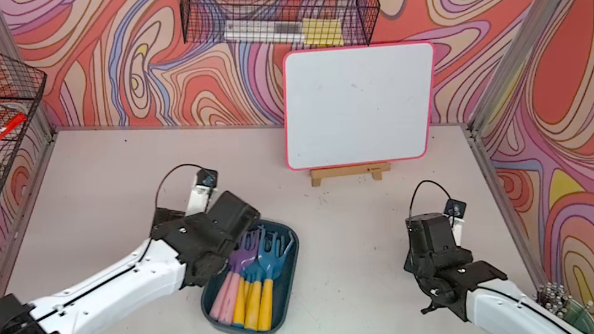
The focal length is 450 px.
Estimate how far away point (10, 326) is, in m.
0.438
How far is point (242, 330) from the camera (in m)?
0.828
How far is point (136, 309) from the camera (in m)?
0.523
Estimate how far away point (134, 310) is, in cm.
52.3
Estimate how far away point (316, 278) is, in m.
0.946
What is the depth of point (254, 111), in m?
1.236
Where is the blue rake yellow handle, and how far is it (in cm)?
(272, 259), 90.8 cm
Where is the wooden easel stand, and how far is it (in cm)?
(316, 175), 107.8 cm
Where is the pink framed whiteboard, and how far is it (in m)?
(355, 105), 1.036 m
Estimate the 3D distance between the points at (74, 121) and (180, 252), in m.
0.821
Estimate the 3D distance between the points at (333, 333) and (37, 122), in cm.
91.7
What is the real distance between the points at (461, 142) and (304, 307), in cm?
66.1
